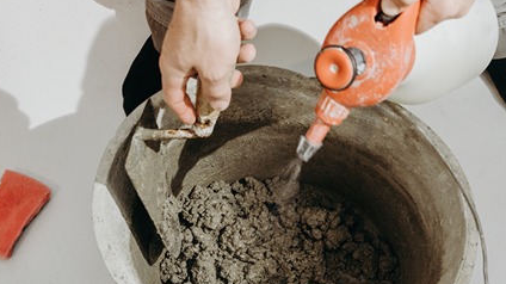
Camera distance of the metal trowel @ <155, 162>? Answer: Approximately 1.51 meters.
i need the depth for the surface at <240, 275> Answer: I'd estimate 1.59 meters.
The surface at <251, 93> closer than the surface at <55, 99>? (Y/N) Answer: Y
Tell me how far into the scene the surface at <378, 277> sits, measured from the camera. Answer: The surface at <378, 277> sits about 1.62 meters away.
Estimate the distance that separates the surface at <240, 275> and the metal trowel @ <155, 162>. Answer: Close to 0.18 meters.
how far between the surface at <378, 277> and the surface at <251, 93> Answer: Somewhere around 0.28 meters.
